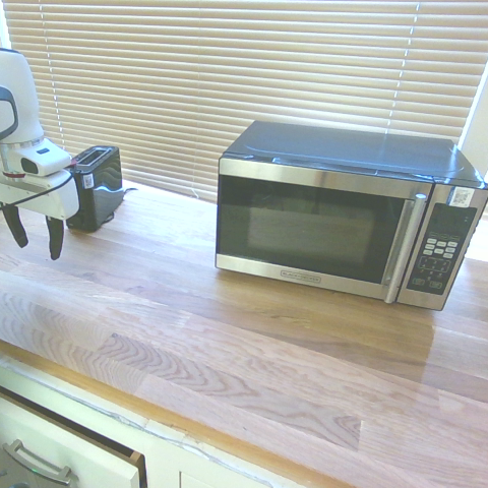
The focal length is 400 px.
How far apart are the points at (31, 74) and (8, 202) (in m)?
0.23
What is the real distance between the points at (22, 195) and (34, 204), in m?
0.03
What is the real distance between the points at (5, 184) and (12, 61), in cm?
20.8
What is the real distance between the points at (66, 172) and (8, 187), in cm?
12.0
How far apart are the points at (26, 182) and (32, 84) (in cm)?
15.3
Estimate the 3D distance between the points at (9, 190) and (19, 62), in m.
0.21
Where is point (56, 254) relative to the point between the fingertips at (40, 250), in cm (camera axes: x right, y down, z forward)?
4.1, 0.7, -2.8
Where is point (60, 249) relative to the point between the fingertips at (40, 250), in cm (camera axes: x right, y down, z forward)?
4.6, -0.2, -2.4
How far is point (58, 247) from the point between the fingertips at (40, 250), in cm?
5.6
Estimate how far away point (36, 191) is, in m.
0.66
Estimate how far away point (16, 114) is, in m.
0.57
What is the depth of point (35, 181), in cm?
64.6
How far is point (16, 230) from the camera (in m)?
0.74
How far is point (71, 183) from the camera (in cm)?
64.9
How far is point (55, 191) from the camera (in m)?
0.63
